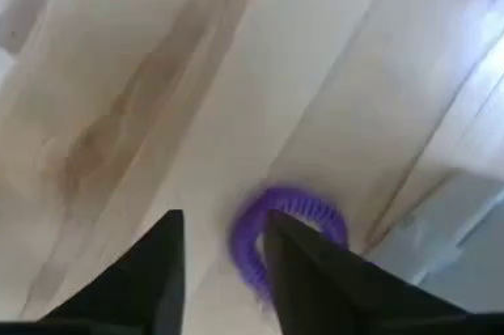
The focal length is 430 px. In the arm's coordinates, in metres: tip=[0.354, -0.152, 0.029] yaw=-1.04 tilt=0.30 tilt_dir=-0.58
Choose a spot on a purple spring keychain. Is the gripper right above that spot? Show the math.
Purple spring keychain: pixel (248, 237)
Where the gripper would land: (192, 193)
Offset right in the picture ≈ 0.020 m
Offset up in the picture ≈ -0.017 m
Picture right, in the arm's axes = (cos(yaw), sin(yaw)) = (cos(-1.04), sin(-1.04)) = (0.506, -0.862)
Picture up, in the arm's axes = (-sin(yaw), cos(yaw)) = (0.862, 0.506)
Move = offset right * picture right + offset up * picture up = 0.020 * (0.506, -0.862) + (-0.017) * (0.862, 0.506) = (-0.005, -0.026) m
New position = tip + move = (0.354, -0.152) + (-0.005, -0.026) = (0.349, -0.178) m
Distance to move = sqrt((-0.005)^2 + (-0.026)^2) = 0.026 m
Lined up (within 0.02 m)? 0.026 >= 0.02, so no
